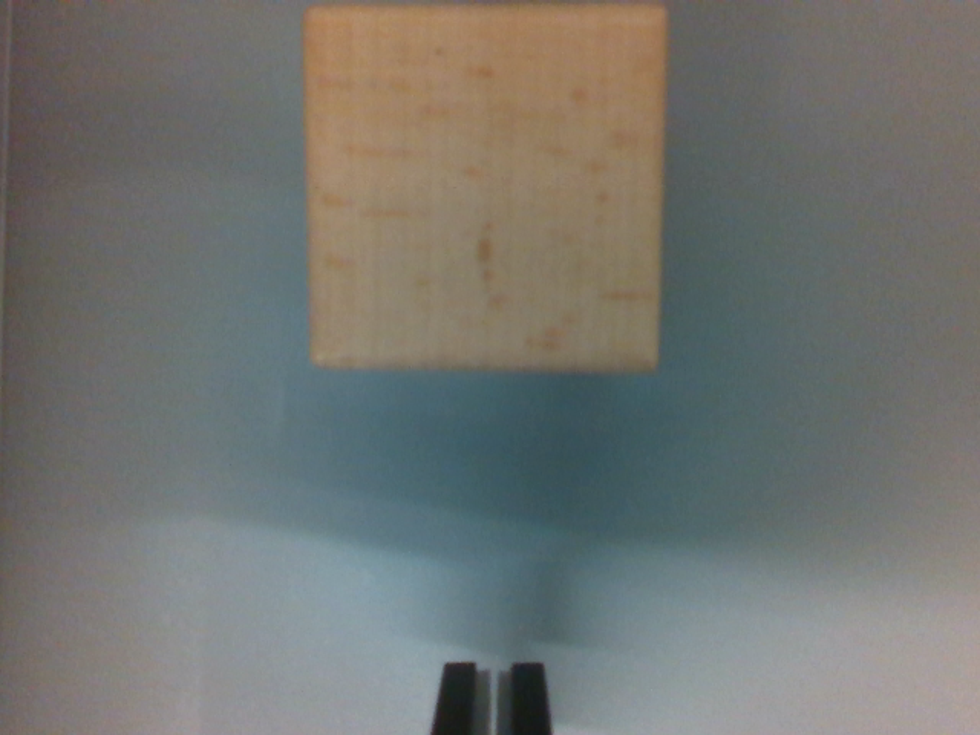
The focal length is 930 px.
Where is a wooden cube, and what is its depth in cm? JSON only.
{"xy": [487, 187], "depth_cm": 11.3}
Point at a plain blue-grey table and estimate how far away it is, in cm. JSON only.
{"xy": [138, 458], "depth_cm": 16.0}
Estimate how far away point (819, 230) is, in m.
0.154
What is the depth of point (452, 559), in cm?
16.0
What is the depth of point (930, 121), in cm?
15.3
